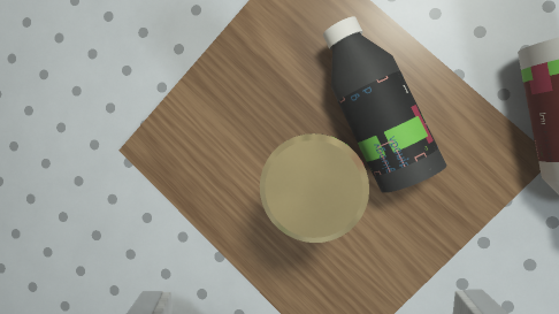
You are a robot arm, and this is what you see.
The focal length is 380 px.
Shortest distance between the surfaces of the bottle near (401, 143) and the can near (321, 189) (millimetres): 7 millimetres
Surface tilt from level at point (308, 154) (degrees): 0°
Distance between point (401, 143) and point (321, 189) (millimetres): 92 millimetres
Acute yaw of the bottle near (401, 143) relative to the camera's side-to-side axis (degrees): 65°
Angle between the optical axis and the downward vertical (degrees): 8°
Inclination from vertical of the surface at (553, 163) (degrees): 18°
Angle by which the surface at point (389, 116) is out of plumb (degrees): 89°
